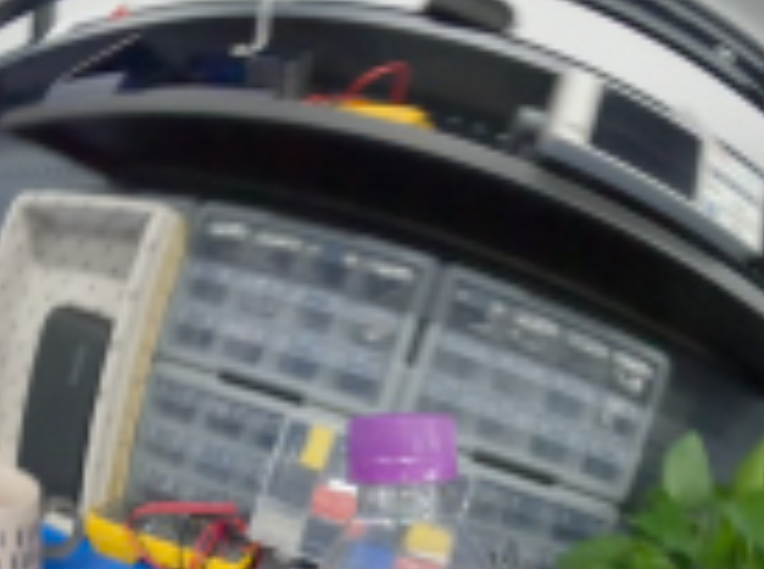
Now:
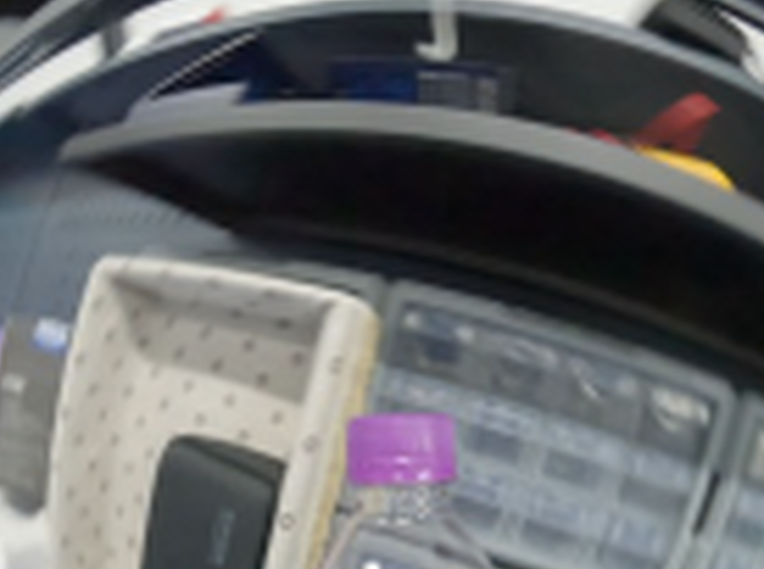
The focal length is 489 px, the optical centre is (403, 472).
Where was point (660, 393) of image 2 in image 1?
[375, 263]
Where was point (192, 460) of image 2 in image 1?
[64, 319]
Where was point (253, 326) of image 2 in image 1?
[111, 236]
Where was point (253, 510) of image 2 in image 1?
[96, 342]
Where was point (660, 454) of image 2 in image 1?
[376, 306]
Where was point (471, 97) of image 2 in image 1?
[280, 77]
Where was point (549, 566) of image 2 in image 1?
[294, 386]
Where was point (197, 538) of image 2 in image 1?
[62, 368]
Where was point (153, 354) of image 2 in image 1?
[45, 262]
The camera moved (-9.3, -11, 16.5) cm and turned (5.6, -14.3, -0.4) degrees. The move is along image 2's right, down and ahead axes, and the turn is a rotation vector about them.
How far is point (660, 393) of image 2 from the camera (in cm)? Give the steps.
Same point in image 1: (375, 263)
Lens distortion: too large to triangulate
Estimated depth ≈ 31.7 cm
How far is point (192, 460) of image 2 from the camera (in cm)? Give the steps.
Same point in image 1: (64, 319)
Lens distortion: too large to triangulate
Estimated depth ≈ 30.7 cm
